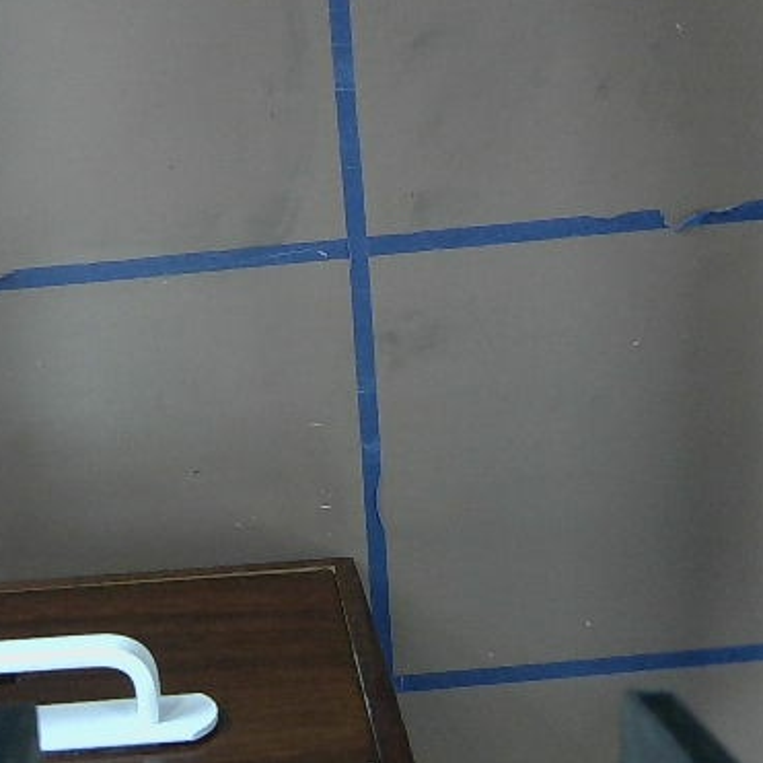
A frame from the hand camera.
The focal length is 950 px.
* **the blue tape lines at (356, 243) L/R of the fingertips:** right
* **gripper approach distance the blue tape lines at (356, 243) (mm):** 330
